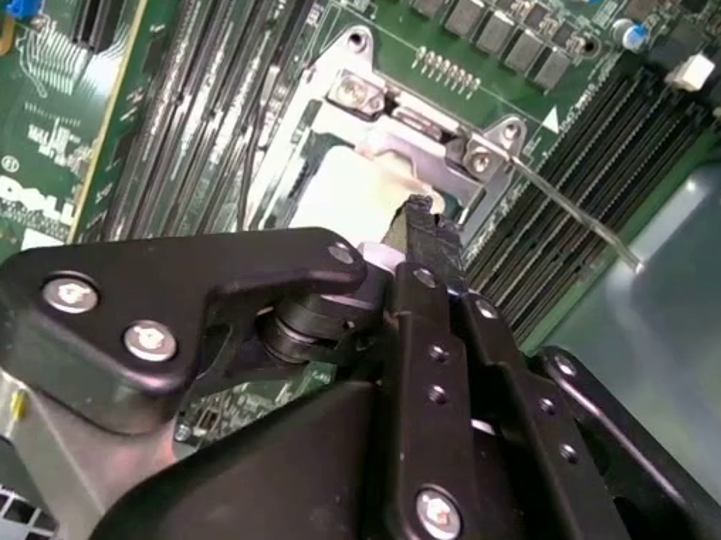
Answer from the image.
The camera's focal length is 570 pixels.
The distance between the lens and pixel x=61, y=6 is 16.2 centimetres.
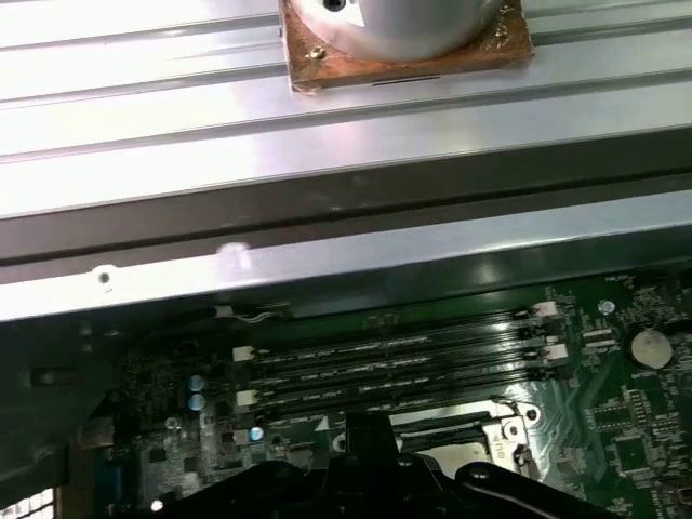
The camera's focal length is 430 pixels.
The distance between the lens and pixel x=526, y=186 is 7.8 centimetres.
